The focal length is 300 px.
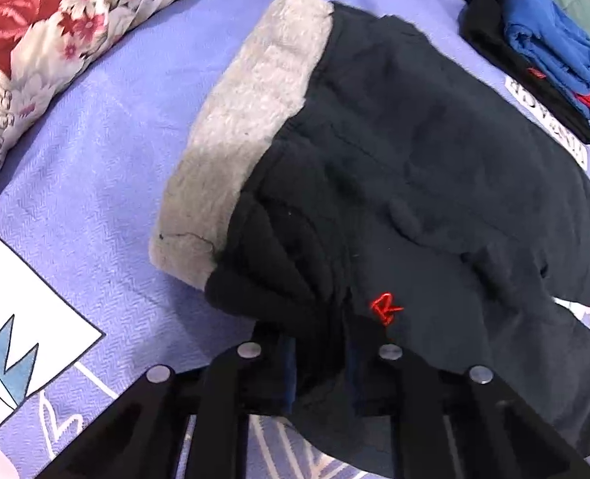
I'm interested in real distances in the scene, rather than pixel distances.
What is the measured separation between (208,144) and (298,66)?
7.1 cm

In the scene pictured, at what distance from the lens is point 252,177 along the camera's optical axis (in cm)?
12.3

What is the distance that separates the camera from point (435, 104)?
14.7cm

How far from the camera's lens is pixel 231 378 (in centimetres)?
7.0

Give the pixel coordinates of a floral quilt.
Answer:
[18,23]

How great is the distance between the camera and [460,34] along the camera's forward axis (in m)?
0.208

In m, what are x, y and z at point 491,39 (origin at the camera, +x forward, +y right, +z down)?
(0.192, 0.186, -0.190)

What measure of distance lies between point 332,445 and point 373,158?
0.470 feet

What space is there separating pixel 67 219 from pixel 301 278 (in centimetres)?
12.2

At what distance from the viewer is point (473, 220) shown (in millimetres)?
146

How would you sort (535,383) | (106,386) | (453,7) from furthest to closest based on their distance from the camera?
(453,7), (535,383), (106,386)

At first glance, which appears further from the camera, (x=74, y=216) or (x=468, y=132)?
(x=468, y=132)

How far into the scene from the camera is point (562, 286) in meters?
0.160

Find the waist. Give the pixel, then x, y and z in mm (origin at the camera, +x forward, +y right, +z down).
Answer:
(246,115), at (136, -25, -60)

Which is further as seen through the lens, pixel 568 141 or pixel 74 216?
pixel 568 141

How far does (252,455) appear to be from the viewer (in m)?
0.110

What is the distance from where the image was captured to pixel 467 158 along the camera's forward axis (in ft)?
0.492

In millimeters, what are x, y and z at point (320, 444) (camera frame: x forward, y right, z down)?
(111, 10, 92)

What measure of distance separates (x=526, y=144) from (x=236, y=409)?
0.225 metres

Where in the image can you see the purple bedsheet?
[90,183]
